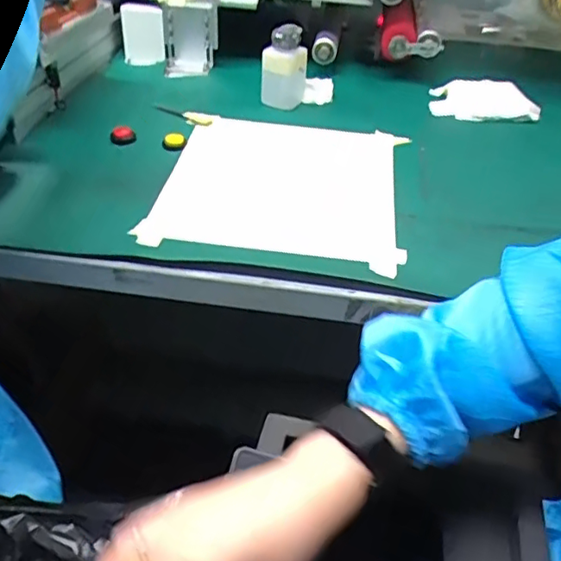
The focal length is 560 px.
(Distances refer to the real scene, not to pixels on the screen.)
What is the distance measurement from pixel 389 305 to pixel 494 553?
0.22 meters

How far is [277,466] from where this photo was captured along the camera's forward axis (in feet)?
1.10

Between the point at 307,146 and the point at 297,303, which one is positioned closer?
the point at 297,303

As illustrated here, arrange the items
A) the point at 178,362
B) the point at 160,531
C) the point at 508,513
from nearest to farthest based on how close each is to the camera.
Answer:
the point at 160,531, the point at 508,513, the point at 178,362

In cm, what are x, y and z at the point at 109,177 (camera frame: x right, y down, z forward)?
(-21.2, -12.8, 69.9)

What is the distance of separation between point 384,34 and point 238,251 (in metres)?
0.76

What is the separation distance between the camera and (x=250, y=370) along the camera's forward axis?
1329 mm

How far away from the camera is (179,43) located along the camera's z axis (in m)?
1.02

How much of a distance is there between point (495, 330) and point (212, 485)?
0.20m

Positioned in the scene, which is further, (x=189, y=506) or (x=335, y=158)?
(x=335, y=158)

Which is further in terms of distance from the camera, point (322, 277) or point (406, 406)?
point (322, 277)

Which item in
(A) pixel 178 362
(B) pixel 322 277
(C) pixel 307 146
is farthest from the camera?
(A) pixel 178 362

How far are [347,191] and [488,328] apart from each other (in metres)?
0.59

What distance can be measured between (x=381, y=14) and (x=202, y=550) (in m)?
1.11

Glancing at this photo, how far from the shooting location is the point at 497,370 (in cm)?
33.6

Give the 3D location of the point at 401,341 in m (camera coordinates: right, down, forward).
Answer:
(0.072, 0.036, 0.334)

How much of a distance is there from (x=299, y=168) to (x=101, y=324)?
617 mm

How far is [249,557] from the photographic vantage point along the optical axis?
0.929 feet

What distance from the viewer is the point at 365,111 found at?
103.2 cm

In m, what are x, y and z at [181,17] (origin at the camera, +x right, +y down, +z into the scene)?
(-0.174, -0.462, 0.992)

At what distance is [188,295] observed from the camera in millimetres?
573

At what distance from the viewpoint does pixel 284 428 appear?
0.47m

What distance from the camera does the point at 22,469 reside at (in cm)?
61.7
